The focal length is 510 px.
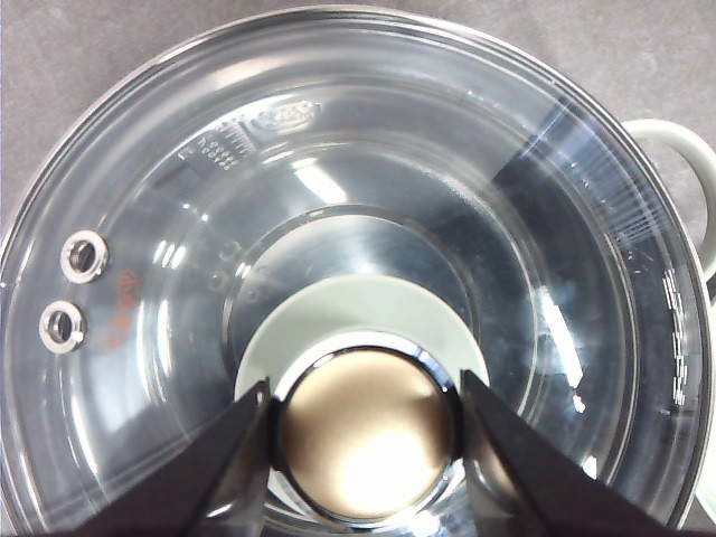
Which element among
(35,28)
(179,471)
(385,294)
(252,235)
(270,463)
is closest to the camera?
(179,471)

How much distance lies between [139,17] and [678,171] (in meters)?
0.339

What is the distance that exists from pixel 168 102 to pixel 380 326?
0.342ft

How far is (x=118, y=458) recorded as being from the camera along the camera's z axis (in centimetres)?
19.2

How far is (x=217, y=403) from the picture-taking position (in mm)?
235

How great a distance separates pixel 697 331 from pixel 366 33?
0.152 m

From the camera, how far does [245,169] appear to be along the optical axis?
20.7 centimetres

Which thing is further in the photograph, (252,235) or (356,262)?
(356,262)

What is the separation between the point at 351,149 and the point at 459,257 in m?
0.086

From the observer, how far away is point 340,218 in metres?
0.263

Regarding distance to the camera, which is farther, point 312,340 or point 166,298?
point 166,298

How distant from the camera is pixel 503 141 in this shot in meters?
0.192

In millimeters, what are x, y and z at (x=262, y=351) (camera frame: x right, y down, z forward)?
(-30, 23, 137)

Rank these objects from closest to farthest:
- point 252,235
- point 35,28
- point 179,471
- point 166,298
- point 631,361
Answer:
point 179,471 → point 631,361 → point 166,298 → point 252,235 → point 35,28

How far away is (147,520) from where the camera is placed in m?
0.064

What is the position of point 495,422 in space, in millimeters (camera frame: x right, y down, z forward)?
(21, 26, 87)

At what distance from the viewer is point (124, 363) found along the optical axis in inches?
7.92

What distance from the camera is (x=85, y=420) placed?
18.6cm

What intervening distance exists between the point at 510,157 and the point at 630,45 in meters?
0.182

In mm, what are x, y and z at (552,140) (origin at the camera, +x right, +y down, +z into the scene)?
(64, -46, 183)

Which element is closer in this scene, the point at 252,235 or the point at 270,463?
the point at 270,463

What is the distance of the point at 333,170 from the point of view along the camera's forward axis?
235 mm

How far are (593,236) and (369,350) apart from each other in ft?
0.396
